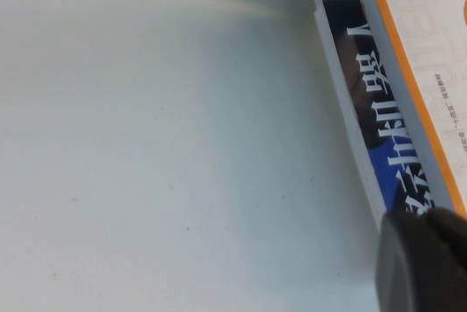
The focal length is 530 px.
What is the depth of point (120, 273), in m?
0.324
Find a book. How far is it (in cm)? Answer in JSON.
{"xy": [391, 173], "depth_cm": 31.3}
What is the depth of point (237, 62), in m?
0.402
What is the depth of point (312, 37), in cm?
42.6
